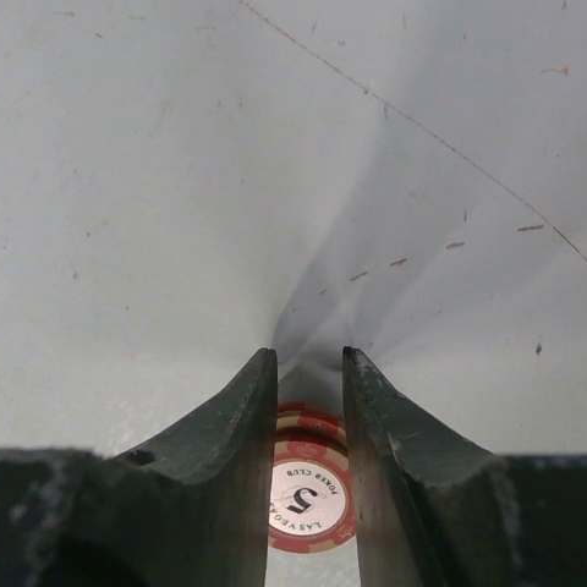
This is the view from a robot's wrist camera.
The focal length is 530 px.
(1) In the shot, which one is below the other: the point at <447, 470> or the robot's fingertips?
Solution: The point at <447, 470>
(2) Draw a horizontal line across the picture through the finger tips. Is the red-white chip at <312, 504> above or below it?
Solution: Below
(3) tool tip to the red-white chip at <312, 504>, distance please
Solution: About 4.3cm
